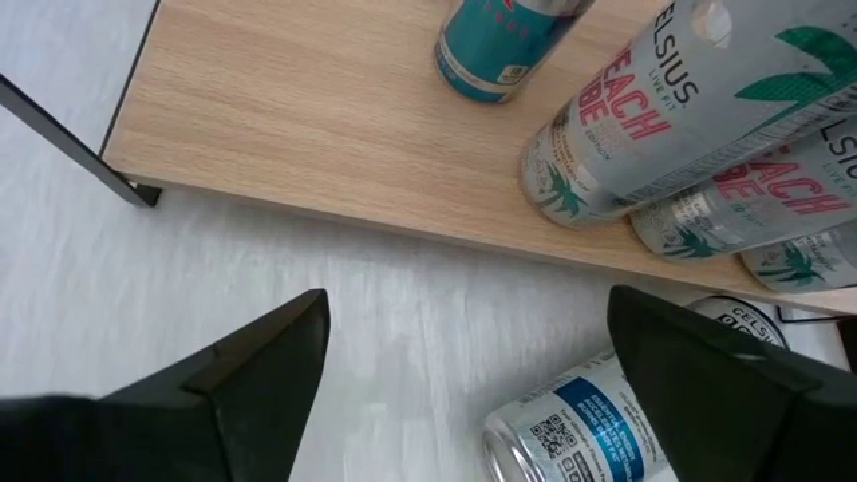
**how far should the hand go to the side and up or down to be in front of the carried can at (781,198)
Give it in millimetres.**
Just 118 mm to the right and 15 mm up.

**How far is the carried can at (781,198) from where the picture was taken? Give it in millimetres.**
155 mm from the camera.

